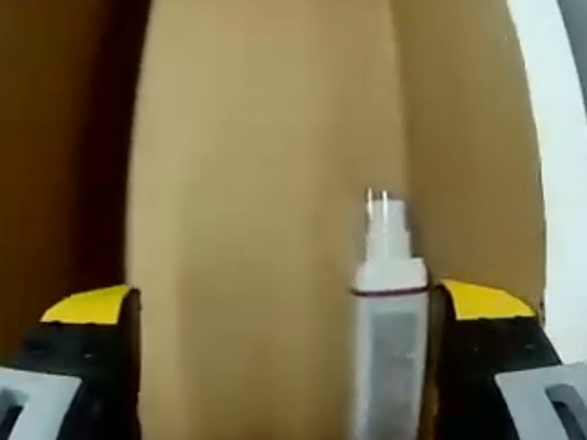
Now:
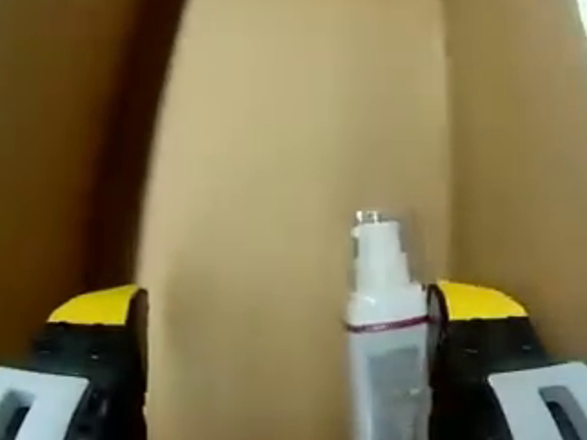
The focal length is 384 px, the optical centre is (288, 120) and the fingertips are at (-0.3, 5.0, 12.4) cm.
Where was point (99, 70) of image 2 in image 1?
[76, 85]
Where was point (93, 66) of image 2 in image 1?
[70, 82]
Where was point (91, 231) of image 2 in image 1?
[83, 239]
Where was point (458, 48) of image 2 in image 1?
[407, 37]
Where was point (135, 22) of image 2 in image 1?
[105, 38]
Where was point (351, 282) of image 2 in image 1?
[361, 254]
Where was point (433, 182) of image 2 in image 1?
[393, 169]
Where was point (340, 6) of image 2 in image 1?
[295, 8]
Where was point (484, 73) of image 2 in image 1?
[432, 62]
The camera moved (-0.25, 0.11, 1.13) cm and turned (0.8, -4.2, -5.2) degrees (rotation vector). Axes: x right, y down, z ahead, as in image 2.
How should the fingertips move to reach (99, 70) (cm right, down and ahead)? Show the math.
Match in image 1: (76, 85)
Lens distortion: too large to triangulate
Depth ≈ 13.6 cm
Right of the camera ≈ -7.4 cm
Down from the camera ≈ -2.0 cm
Offset = (right, down, depth) - fingertips = (-7.4, -2.0, 13.6) - (-0.3, 5.0, 12.4) = (-7.1, -7.0, 1.2) cm
Between the fingers? no
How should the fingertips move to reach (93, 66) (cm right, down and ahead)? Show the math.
Match in image 1: (70, 82)
Lens distortion: too large to triangulate
Depth ≈ 13.1 cm
Right of the camera ≈ -7.4 cm
Down from the camera ≈ -2.0 cm
Offset = (right, down, depth) - fingertips = (-7.4, -2.0, 13.1) - (-0.3, 5.0, 12.4) = (-7.1, -7.0, 0.7) cm
Between the fingers? no
